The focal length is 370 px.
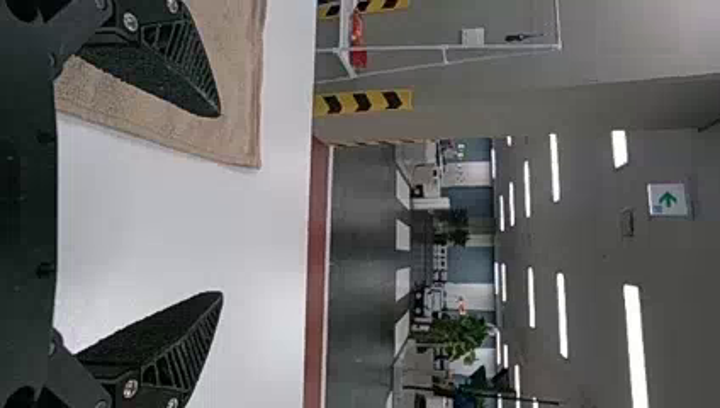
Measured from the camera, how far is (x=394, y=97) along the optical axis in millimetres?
2236

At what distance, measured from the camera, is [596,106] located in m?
2.21

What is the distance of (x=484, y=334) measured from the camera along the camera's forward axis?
8.85m

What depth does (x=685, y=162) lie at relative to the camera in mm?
2668

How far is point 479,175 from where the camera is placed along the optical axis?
14200mm

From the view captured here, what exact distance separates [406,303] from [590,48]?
683.4 centimetres

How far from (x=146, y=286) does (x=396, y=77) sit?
6.923 ft

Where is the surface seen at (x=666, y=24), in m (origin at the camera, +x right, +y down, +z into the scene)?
(1.564, -0.923, 1.902)

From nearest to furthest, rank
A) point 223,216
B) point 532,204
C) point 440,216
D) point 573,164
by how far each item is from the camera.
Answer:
point 223,216
point 573,164
point 532,204
point 440,216

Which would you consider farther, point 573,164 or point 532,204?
point 532,204

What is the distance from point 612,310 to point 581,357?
1.32 m

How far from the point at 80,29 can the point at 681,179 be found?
355.4 cm

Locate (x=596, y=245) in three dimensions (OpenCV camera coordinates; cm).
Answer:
(276.2, 51.6, 437.0)

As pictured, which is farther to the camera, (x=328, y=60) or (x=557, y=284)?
(x=557, y=284)

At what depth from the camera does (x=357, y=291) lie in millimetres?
4097

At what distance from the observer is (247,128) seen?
1.421 feet

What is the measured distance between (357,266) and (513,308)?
769.1 centimetres

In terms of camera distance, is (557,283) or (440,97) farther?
(557,283)

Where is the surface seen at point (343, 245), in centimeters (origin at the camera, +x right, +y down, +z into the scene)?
(-21.2, 42.4, 363.0)

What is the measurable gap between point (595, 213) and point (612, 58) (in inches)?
118.01

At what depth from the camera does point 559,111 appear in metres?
2.30

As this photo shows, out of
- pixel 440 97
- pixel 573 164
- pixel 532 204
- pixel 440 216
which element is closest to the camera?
pixel 440 97

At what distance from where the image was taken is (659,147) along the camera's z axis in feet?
9.84
